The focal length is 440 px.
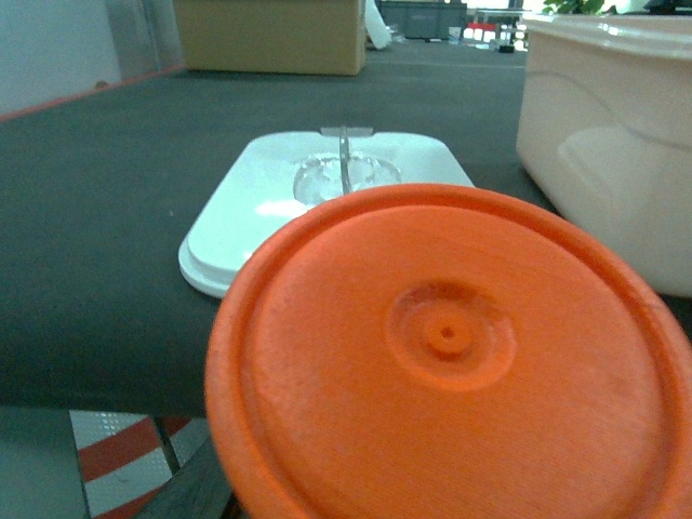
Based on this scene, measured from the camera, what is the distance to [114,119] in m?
0.678

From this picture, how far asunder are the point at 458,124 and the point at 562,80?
14.43 inches

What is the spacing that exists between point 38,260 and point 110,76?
86.4 cm

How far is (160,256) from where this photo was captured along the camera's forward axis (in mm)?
317

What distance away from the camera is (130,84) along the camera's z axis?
37.28 inches

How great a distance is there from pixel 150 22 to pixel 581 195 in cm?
124.5

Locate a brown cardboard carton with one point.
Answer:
(270, 38)

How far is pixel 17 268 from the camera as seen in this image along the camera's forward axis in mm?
301

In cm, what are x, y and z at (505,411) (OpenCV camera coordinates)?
(2.3, 2.2, 6.7)

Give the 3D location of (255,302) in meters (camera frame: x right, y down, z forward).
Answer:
(-0.017, 0.005, 0.072)

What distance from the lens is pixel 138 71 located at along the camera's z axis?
1.093 m

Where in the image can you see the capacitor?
(450, 358)

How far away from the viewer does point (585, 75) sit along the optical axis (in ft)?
0.933

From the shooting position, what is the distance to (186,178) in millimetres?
455

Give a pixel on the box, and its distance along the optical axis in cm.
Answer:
[606, 141], 26.6 cm

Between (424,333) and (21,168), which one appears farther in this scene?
(21,168)

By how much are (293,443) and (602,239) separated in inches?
10.50

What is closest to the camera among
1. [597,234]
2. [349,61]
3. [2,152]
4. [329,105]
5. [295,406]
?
[295,406]

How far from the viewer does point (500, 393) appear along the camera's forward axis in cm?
6.9

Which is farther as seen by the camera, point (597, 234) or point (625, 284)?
point (597, 234)
